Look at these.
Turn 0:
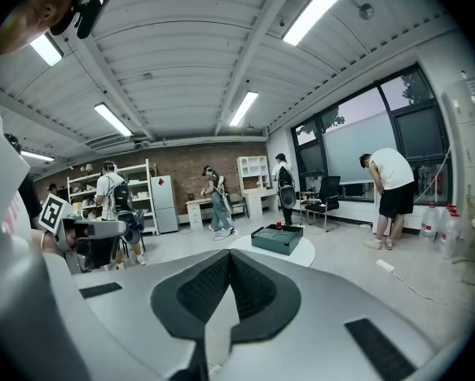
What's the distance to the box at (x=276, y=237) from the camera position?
0.68 m

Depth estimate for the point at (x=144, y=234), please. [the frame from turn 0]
2.87 m

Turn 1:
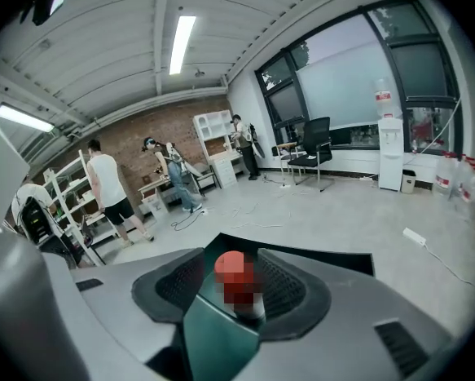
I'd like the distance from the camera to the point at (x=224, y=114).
3.16 m

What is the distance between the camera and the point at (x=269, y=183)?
2.45 m

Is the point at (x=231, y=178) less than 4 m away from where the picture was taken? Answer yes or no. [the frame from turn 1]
yes

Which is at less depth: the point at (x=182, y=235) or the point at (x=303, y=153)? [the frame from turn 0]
the point at (x=182, y=235)

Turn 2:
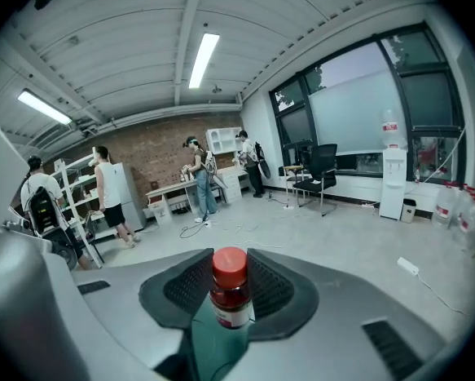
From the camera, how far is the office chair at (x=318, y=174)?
1.83 m

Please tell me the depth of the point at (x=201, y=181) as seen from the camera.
2.24 m

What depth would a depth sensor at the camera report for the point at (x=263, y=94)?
2.70 m

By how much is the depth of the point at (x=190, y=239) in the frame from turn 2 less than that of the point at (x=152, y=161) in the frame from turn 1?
0.94 m

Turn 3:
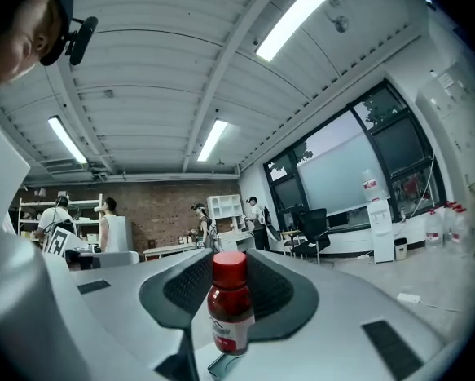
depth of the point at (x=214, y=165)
3.96 m

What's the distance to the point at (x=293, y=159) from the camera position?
2.98 m

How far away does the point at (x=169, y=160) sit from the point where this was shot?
3.07 m

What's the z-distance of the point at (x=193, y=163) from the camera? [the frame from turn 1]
3.24 m

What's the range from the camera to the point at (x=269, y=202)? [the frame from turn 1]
1.80 m

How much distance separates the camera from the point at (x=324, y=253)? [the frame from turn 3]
2.08 m

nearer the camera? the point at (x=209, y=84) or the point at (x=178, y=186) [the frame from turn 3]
the point at (x=209, y=84)

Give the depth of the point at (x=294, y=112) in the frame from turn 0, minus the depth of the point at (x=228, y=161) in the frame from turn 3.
-1.04 m

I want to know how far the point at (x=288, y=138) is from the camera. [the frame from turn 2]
2.91 m

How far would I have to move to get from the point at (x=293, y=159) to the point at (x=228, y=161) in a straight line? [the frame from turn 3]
2.02 m

